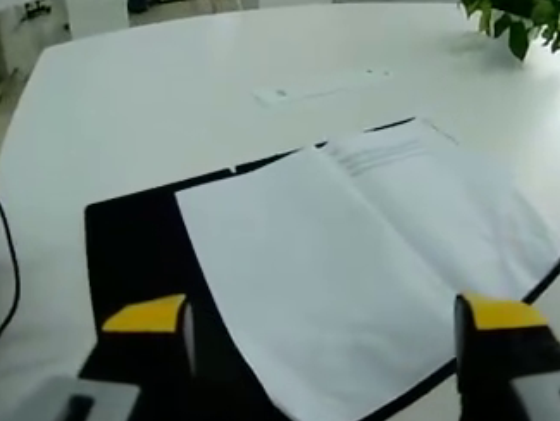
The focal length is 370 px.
the surface at <52, 106> → the surface at <288, 164> length ... 46.6 centimetres
the surface at <164, 100> camera distance ... 56.5 centimetres
greater camera distance (the surface at <255, 232>, the surface at <136, 14>) ... the surface at <136, 14>
camera distance the surface at <52, 106> minus the surface at <557, 297> ... 27.5 centimetres
the surface at <255, 232> to the surface at <557, 297> dist ... 31.5 centimetres
